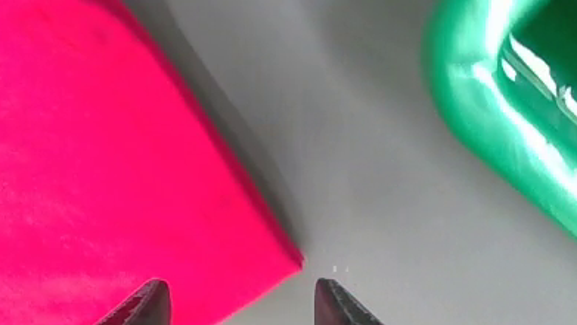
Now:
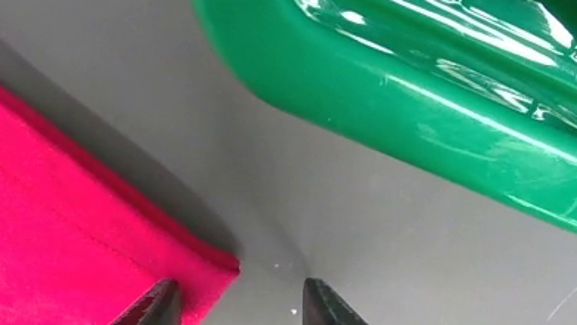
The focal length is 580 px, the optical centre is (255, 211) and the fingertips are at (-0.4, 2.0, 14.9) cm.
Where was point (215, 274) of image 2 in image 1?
[281, 265]
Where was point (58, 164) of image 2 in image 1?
[188, 131]
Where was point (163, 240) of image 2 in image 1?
[251, 222]
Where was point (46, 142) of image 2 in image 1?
[186, 107]
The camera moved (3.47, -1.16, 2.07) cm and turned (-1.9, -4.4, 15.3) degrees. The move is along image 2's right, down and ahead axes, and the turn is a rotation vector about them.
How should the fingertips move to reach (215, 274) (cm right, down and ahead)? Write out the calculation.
Same point in image 1: (281, 265)
Lens distortion: small
With the camera's turn undone = (281, 265) rotated by (1.9, 4.4, -15.3) degrees = (336, 231)
Disparity in x = 336 - 215 = 121 px
Pixels from centre = 336 - 255 = 81 px
Depth = (focal length * move right - pixels from centre * move ahead) / disparity = (580 * 3.47 - 81 * 2.07) / 121 = (2012.6 - 167.67) / 121 = 1844.93 / 121 = 15.2 cm
Right of the camera = (x - centre x) * depth / focal length = (215 - 255) * 15.2 / 580 = -1.0 cm
Down from the camera = (y - centre y) * depth / focal length = (274 - 211) * 15.2 / 580 = 1.7 cm
From the fingertips = (right, down, depth) - fingertips = (-1.0, 1.7, 15.2) - (-0.4, 2.0, 14.9) = (-0.6, -0.3, 0.3) cm
Between the fingers? yes
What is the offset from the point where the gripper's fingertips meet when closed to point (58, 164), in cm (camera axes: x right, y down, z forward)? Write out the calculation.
Same point in image 1: (188, 131)
Lens distortion: small
With the camera's turn undone = (188, 131) rotated by (1.9, 4.4, -15.3) degrees = (211, 127)
Disparity in x = 211 - 58 = 153 px
Pixels from centre = 211 - 255 = -44 px
Depth = (focal length * move right - pixels from centre * move ahead) / disparity = (580 * 3.47 - (-44) * 2.07) / 153 = (2012.6 - (-91.08)) / 153 = 2103.68 / 153 = 13.7 cm
Right of the camera = (x - centre x) * depth / focal length = (58 - 255) * 13.7 / 580 = -4.7 cm
Down from the camera = (y - centre y) * depth / focal length = (164 - 211) * 13.7 / 580 = -1.1 cm
From the fingertips = (right, down, depth) - fingertips = (-4.7, -1.1, 13.7) - (-0.4, 2.0, 14.9) = (-4.3, -3.1, -1.2) cm
Between the fingers? no
